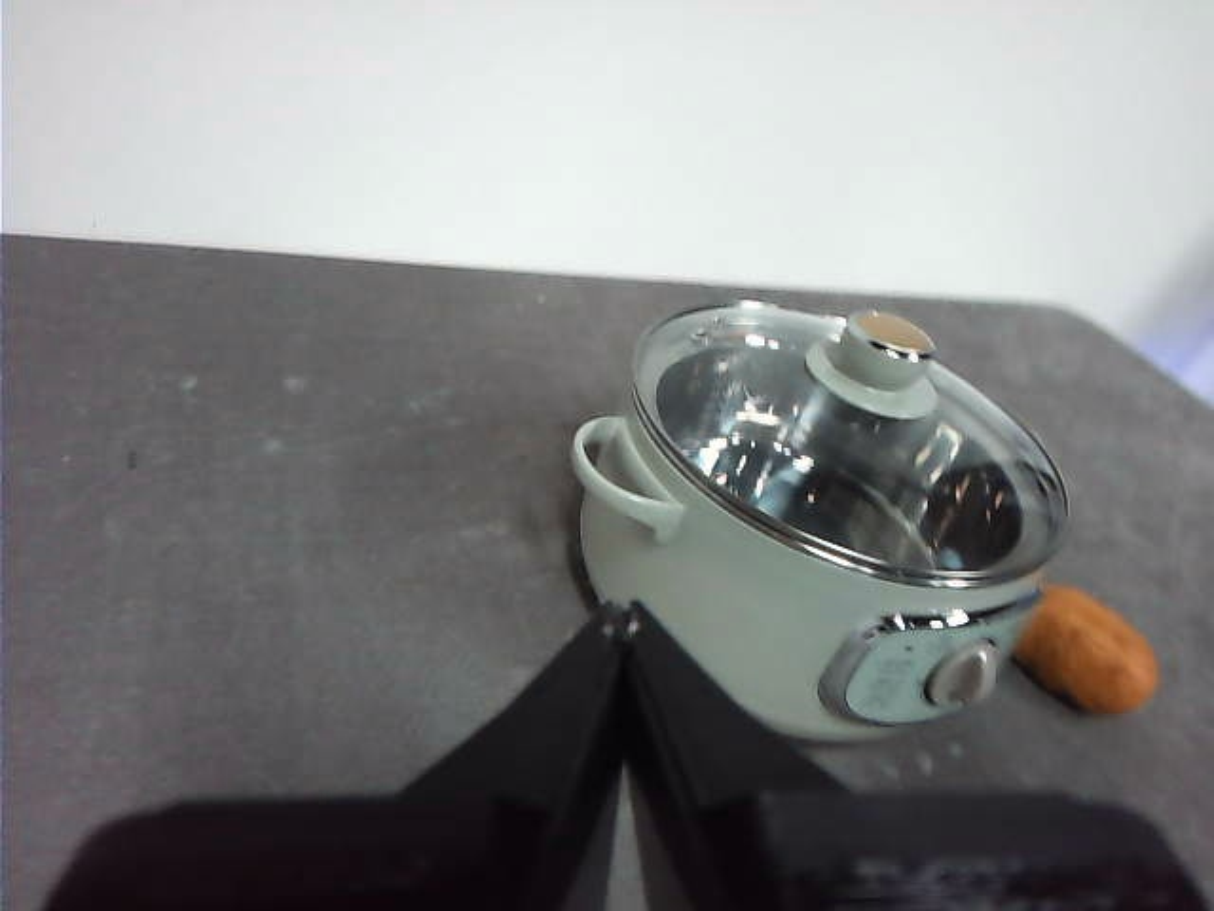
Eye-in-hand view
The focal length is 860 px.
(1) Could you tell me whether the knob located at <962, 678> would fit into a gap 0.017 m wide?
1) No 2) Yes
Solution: 1) No
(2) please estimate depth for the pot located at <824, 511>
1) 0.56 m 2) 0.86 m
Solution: 1) 0.56 m
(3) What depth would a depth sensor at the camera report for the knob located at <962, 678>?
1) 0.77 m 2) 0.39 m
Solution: 2) 0.39 m
